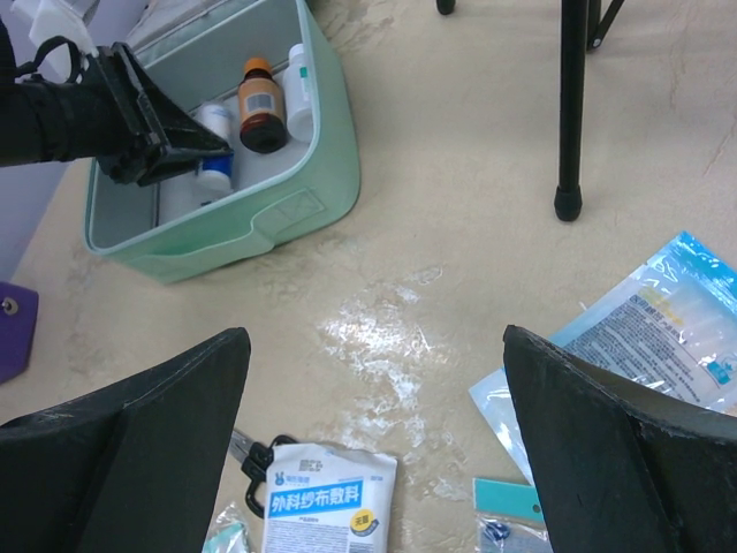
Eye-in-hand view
Query: fingers to the white packet seen at (328, 494) how far
Answer in mm.
Result: ~212 mm
Query: Is the brown bottle still farther away than 500 mm along the line the tool tip is pointing? Yes or no?
Result: No
Query: How far do the fingertips need to slide left or right to match up with the brown bottle? Answer in mm.
Result: 113 mm to the left
